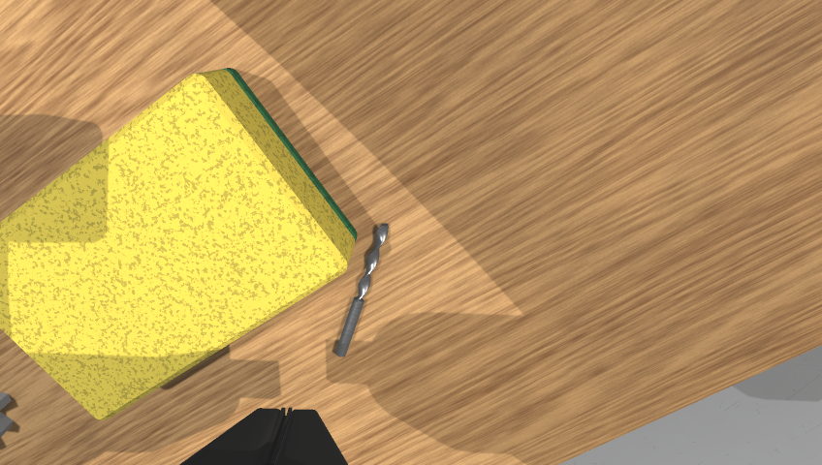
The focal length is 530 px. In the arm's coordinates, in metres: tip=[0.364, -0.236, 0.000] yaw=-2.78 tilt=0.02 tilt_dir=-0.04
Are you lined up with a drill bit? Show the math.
Drill bit: at (362, 293)
Where the gripper would land: (335, 290)
Offset right in the image ~ 0.010 m
Offset up in the image ~ 0.001 m
Image right, in the arm's axes = (cos(yaw), sin(yaw)) = (cos(-2.78), sin(-2.78)) = (-0.935, -0.354)
Image up, in the arm's axes = (-sin(yaw), cos(yaw)) = (0.354, -0.935)
Move = offset right * image right + offset up * image up = 0.010 * (-0.935, -0.354) + 0.001 * (0.354, -0.935) = (-0.009, -0.004) m
Goal = tip + move = (0.364, -0.236) + (-0.009, -0.004) = (0.355, -0.240) m
Distance to move = sqrt((-0.009)**2 + (-0.004)**2) = 0.010 m
Lined up (within 0.02 m)? 0.010 < 0.02, so yes
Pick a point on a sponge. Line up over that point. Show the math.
Sponge: at (167, 244)
Where the gripper would land: (335, 290)
Offset right in the image ~ -0.046 m
Offset up in the image ~ 0.028 m
Image right, in the arm's axes = (cos(yaw), sin(yaw)) = (cos(-2.78), sin(-2.78)) = (-0.935, -0.354)
Image up, in the arm's axes = (-sin(yaw), cos(yaw)) = (0.354, -0.935)
Move = offset right * image right + offset up * image up = -0.046 * (-0.935, -0.354) + 0.028 * (0.354, -0.935) = (0.053, -0.010) m
Goal = tip + move = (0.364, -0.236) + (0.053, -0.010) = (0.417, -0.246) m
Distance to move = sqrt(0.053**2 + (-0.010)**2) = 0.054 m
Lined up already (within 0.02 m)? 0.054 >= 0.02, so no
